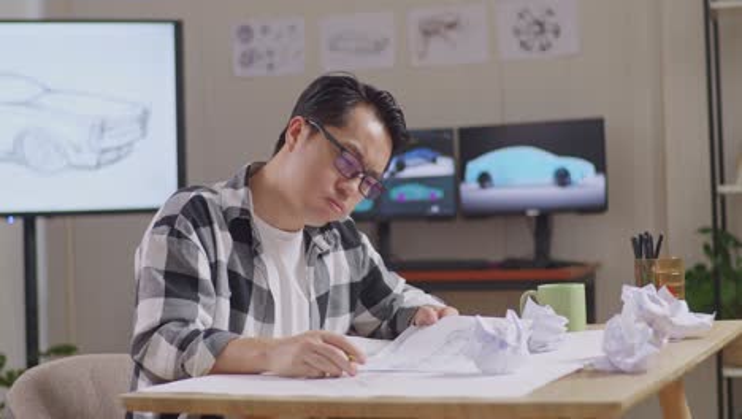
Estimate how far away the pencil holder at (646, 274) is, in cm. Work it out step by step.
Endpoints: (641, 258), (641, 287)
True span ≈ 5.1 cm
Apparent span = 287 − 258 = 29 px
Focal length ≈ 1260 px
Depth = focal length × true span ÷ apparent span = 1260 × 5.1 ÷ 29 = 221.6 cm
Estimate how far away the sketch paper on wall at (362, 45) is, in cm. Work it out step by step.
Endpoints: (320, 41), (394, 41)
True span ≈ 30.0 cm
Apparent span = 394 − 320 = 74 px
Depth = focal length × true span ÷ apparent span = 1260 × 30.0 ÷ 74 = 510.8 cm
